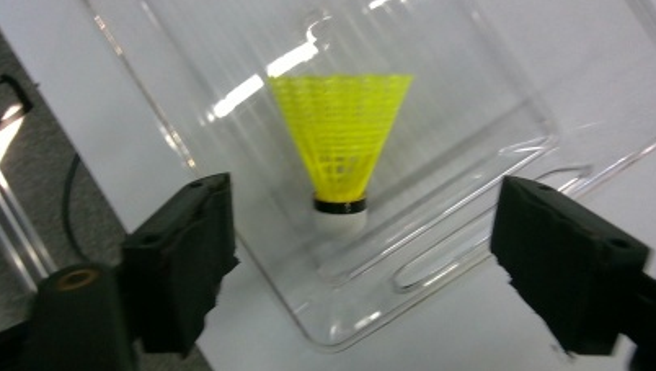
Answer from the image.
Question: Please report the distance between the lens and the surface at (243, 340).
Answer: 20.0 centimetres

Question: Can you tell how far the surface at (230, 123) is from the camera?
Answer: 19.7 centimetres

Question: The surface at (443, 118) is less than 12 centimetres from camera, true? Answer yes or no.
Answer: no

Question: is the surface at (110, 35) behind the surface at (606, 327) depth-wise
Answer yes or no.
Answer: yes

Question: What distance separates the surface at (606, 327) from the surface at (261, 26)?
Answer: 19.3 centimetres

